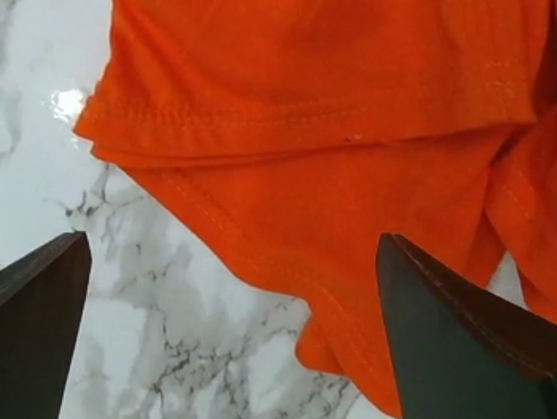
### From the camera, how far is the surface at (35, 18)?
About 24.7 cm

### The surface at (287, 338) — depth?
About 27.5 cm

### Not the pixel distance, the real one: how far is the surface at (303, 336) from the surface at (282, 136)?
About 8.8 cm

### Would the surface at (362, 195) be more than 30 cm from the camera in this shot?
No

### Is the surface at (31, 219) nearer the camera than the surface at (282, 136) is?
No

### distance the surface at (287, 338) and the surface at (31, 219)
About 12.7 cm

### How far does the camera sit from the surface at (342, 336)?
About 25.1 cm

